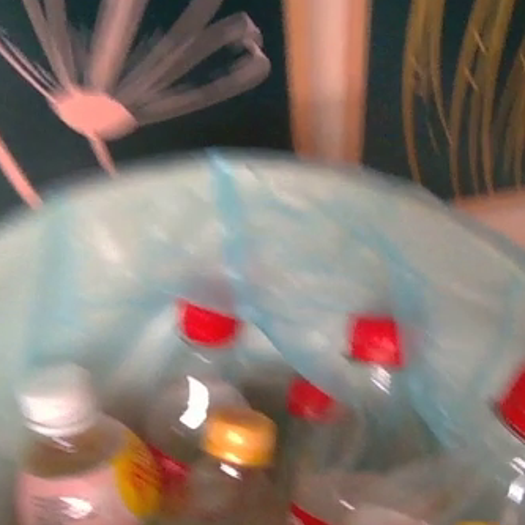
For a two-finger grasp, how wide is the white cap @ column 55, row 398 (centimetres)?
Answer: Just about 3.1 cm.
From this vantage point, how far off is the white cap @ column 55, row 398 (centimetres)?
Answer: It's about 26.3 cm away.
